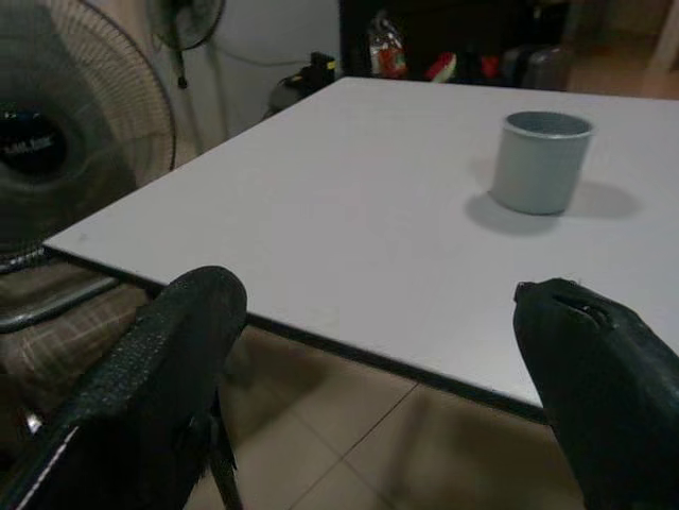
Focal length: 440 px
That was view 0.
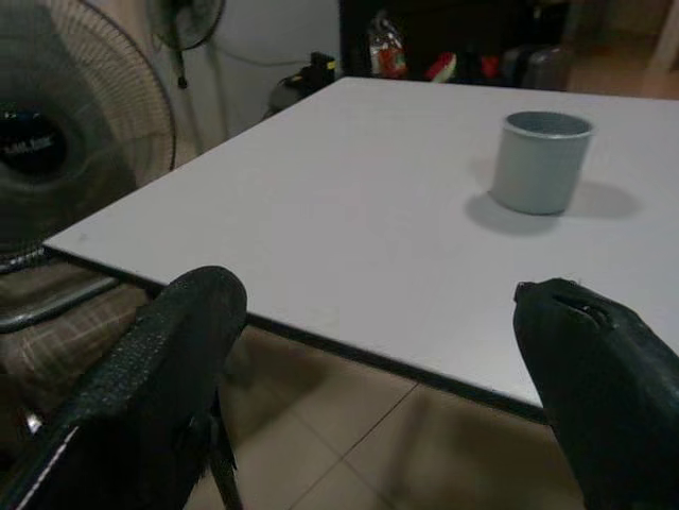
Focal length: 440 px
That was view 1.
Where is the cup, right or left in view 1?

right

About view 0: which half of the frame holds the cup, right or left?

right

